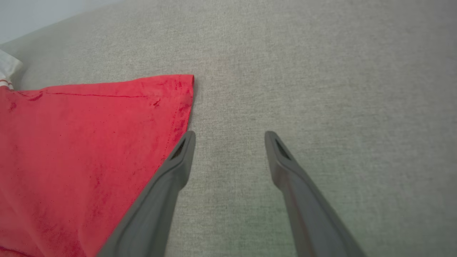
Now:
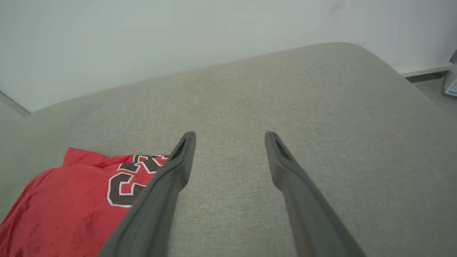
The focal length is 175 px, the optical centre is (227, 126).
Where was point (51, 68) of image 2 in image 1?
out of view
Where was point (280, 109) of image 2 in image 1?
[298, 80]
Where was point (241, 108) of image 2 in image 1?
[223, 72]
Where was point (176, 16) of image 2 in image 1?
out of view
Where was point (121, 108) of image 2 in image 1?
[43, 63]
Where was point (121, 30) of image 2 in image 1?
out of view
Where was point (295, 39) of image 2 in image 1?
out of view
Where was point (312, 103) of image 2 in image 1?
[361, 71]
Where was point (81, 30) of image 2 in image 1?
out of view
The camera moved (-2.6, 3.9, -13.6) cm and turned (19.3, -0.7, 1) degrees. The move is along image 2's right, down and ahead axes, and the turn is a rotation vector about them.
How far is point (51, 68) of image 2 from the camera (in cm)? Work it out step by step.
Match in image 1: out of view, so can't triangulate
Depth by eye ≈ 66.3 cm
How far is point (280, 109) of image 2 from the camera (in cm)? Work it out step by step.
Match in image 1: (298, 80)
Lens distortion: small
Without the rotation = (298, 80) rotated by (-19.3, 0.7, -1) degrees = (298, 139)
Disparity in y = 139 - 109 = 30 px
Pixels from centre = 139 - 126 = 13 px
Depth = (focal length × move down - pixels from centre × move ahead) / disparity = (175 × 3.9 - 13 × (-13.6)) / 30 = (682.5 - (-176.8)) / 30 = 859.3 / 30 = 28.6 cm
